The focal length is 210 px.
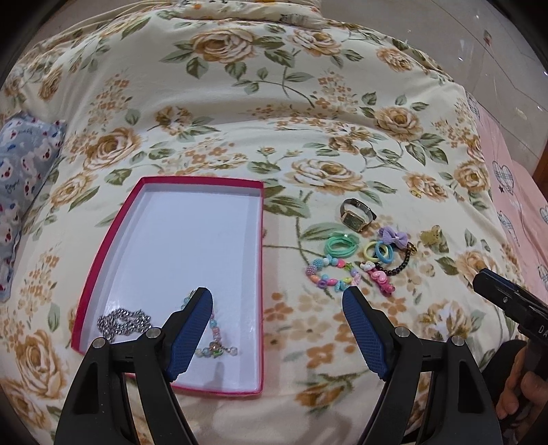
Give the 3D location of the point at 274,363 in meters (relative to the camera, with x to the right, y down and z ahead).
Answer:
(-0.003, 0.127, 0.181)

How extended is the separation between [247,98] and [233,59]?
126 millimetres

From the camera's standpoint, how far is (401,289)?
0.243 meters

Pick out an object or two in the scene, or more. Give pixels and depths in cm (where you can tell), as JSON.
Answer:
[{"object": "purple bow", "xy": [394, 236], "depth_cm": 28.3}, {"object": "pink sheet", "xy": [514, 192]}, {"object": "colourful bead bracelet", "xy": [329, 274]}, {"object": "silver chain", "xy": [123, 322]}, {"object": "black bead bracelet", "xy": [401, 266]}, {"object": "pink clip", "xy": [378, 279], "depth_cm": 24.6}]

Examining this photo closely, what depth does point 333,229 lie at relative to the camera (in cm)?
31.0

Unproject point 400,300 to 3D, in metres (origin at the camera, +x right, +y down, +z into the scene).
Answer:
(0.158, 0.085, 0.230)

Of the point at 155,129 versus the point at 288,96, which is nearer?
the point at 155,129

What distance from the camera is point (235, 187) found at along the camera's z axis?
0.333 m

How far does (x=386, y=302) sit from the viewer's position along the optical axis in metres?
0.229

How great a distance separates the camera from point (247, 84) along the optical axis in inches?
17.62

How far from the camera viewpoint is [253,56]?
0.408 m

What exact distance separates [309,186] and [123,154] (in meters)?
0.464

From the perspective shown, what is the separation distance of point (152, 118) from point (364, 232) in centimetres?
55.8

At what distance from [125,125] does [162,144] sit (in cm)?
14.0

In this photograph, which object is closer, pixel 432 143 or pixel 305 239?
pixel 305 239

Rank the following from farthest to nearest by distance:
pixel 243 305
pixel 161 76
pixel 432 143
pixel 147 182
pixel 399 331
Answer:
1. pixel 432 143
2. pixel 161 76
3. pixel 147 182
4. pixel 243 305
5. pixel 399 331

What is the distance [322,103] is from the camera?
0.505 metres

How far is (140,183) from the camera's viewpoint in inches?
11.68
